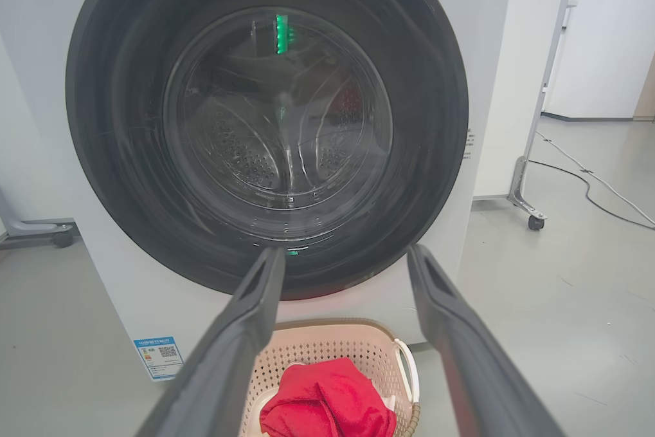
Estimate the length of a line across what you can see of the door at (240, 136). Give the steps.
Actual size ~ 43.4 cm
Edge pixels: (72, 136), (466, 136)
Size in pixels = 466 - 72 = 394 px
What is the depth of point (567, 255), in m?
0.909
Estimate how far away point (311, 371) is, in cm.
45.1
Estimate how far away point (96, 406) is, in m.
0.504
